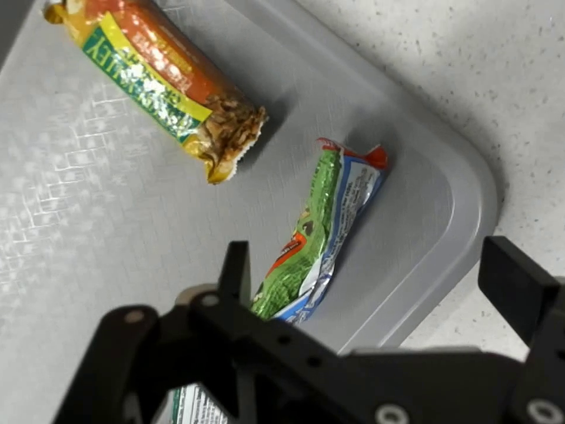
(1) How far off is the spot at x=25, y=212 from whoever took this picture? Measure in mm. Number only.
Solution: 261
(2) Estimate the camera's range to the spot at x=288, y=89. Measure in mm. Number only.
Solution: 240
(3) I'm wondering how far the green candy bar at pixel x=311, y=242 is from the spot at x=223, y=22. Measure in mm. Number only.
Solution: 128
